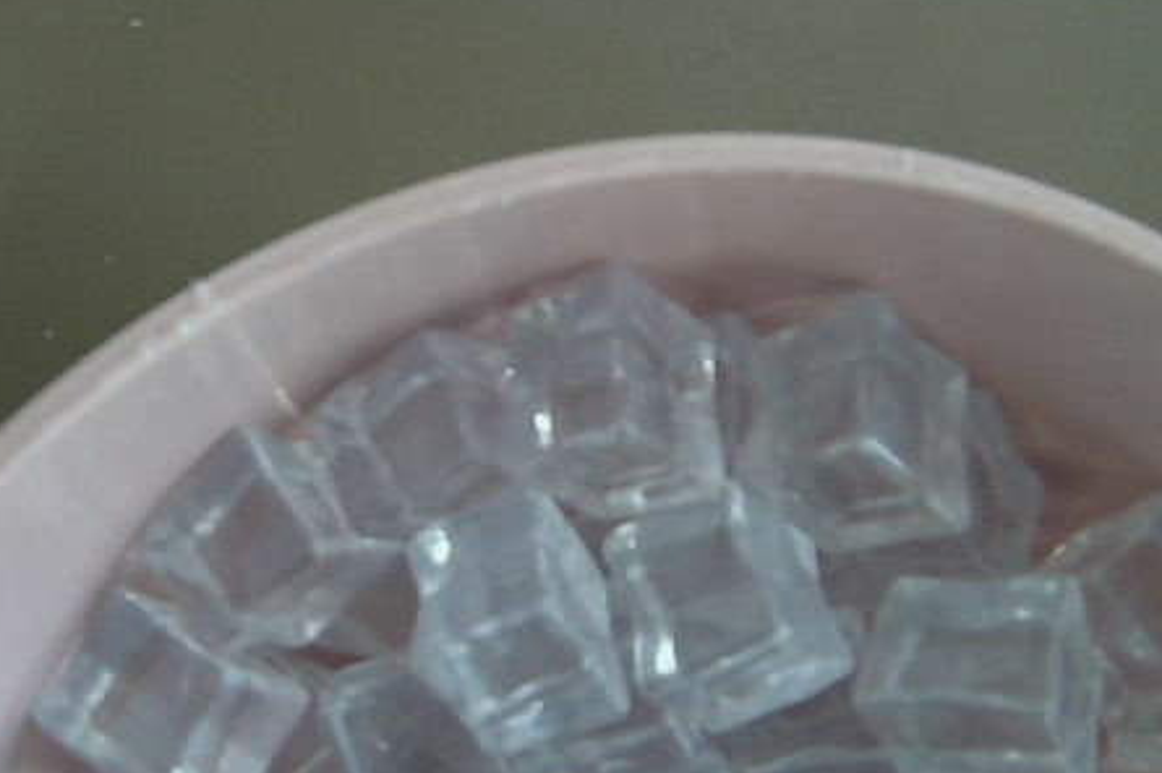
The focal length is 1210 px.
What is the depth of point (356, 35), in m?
0.21
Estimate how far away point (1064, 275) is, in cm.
12.9
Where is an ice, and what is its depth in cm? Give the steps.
Pixel: (507, 620)
Opposite edges: (475, 506), (541, 743)
Size in pixels = √((541 − 475)² + (743 − 506)²) = 246 px
Actual size ≈ 3.2 cm
Depth = focal length × actual size / size in pixels = 1210 × 3.2 / 246 = 15.7 cm
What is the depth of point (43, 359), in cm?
20.2
